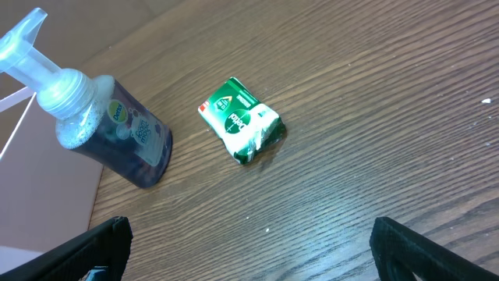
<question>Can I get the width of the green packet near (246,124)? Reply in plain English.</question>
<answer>From the image, the width of the green packet near (246,124) is estimated at 1.9 in.</answer>
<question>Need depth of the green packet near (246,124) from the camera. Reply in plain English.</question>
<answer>The green packet near (246,124) appears at a camera distance of 9.1 in.</answer>
